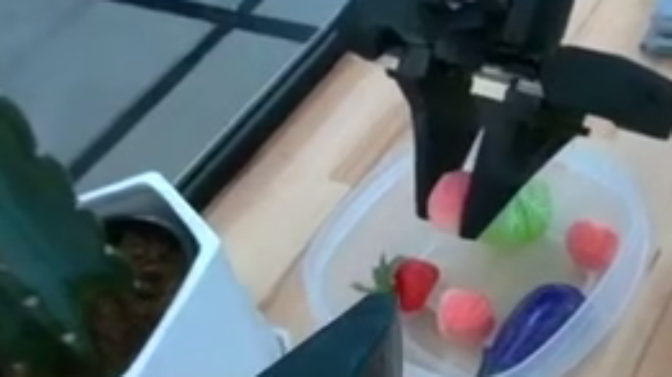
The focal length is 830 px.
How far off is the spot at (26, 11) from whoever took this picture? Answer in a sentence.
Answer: It's about 118.9 inches away.
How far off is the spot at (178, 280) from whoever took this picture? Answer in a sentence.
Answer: It's about 15.4 inches away.
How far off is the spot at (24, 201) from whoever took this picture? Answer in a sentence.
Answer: It's about 13.1 inches away.
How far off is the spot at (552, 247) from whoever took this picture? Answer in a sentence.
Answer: It's about 18.7 inches away.
